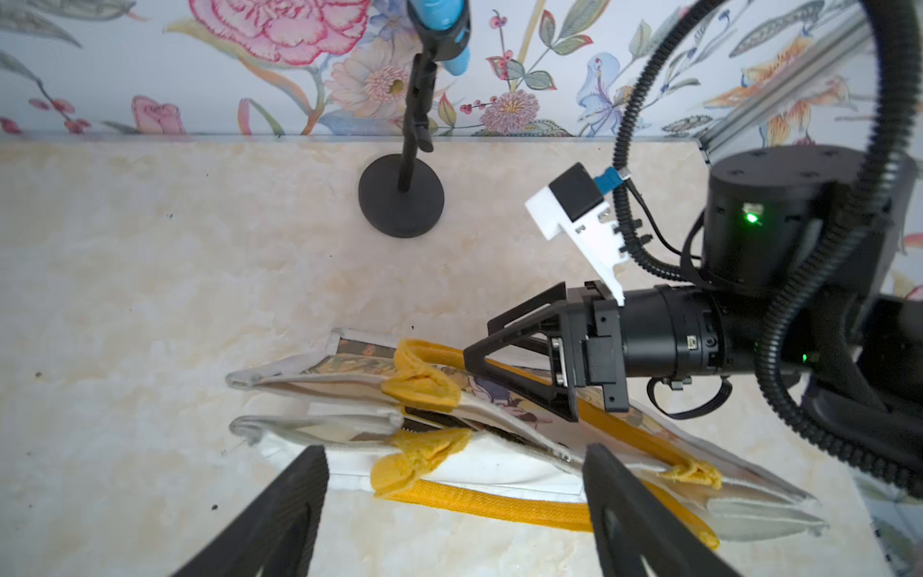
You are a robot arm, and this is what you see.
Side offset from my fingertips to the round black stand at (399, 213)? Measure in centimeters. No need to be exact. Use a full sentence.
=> Measured left/right from the fingertips, the round black stand at (399, 213) sits 7cm to the left.
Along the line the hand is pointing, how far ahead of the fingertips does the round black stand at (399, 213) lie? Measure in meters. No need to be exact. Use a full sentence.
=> In the gripper's forward direction, the gap from the tips to the round black stand at (399, 213) measures 0.34m.
